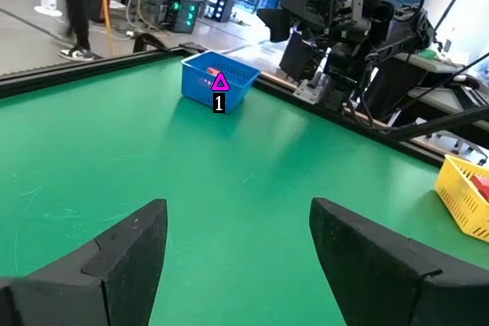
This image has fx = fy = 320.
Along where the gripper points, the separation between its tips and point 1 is 0.415 m.
